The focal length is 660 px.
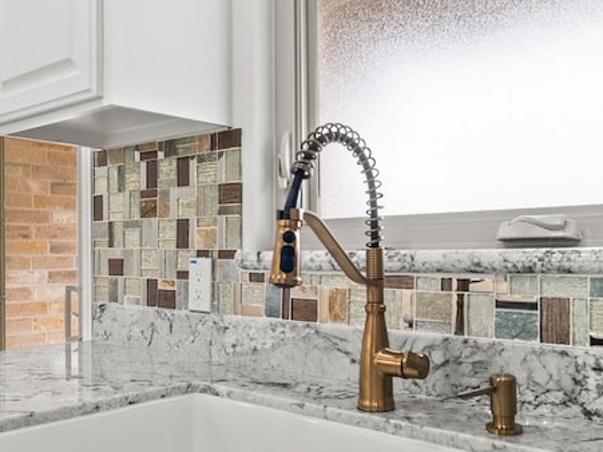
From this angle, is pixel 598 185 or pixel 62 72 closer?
pixel 598 185

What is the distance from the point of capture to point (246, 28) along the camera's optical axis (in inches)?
56.3

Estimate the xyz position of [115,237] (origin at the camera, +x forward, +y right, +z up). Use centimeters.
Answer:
(169, -47, -3)

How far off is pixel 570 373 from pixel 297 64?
0.86 meters

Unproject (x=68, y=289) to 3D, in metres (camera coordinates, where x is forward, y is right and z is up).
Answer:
(2.15, -0.75, -0.20)

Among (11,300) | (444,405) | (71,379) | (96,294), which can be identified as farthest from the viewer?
(11,300)

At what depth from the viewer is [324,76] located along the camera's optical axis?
4.70ft

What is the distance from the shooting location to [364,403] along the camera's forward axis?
3.16 ft

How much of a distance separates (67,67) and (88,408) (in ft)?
2.15

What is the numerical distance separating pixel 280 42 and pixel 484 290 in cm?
75

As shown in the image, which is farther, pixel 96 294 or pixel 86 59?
pixel 96 294

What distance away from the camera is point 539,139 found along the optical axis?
1105mm

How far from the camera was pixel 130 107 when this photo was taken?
1.26m

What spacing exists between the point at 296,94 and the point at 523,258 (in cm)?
67

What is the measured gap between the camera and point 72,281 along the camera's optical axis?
247cm

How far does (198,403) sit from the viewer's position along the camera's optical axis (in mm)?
1165

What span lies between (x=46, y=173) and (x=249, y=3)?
1281 millimetres

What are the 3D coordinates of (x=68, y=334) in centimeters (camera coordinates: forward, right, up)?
(217, -75, -35)

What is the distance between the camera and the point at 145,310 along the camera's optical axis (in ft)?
5.20

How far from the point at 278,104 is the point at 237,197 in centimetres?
22

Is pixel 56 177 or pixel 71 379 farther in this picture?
pixel 56 177

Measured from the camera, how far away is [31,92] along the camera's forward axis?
4.57 ft

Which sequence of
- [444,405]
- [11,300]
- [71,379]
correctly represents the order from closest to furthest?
[444,405], [71,379], [11,300]
